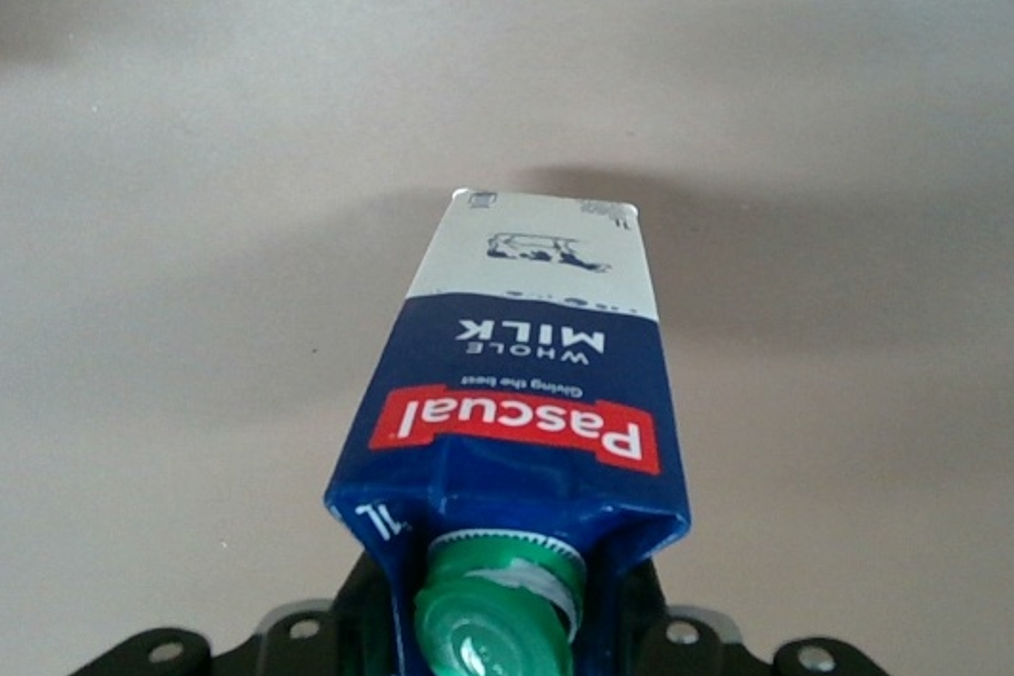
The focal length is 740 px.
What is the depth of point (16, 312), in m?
0.412
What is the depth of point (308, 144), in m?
0.369
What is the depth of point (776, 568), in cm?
45.4
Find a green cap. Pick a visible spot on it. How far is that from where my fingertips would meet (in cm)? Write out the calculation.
Where the fingertips would meet: at (509, 595), depth ≈ 16.4 cm
Green cap: at (493, 598), depth ≈ 12.6 cm
Ahead = object depth - fingertip depth = 12.6 - 16.4 = -3.8 cm
Right of the fingertips ≈ 0.0 cm
Down from the fingertips ≈ -1.4 cm
Distance = √(ahead² + right² + down²) = √((-3.8)² + 0.0² + (-1.4)²) = 4.0 cm
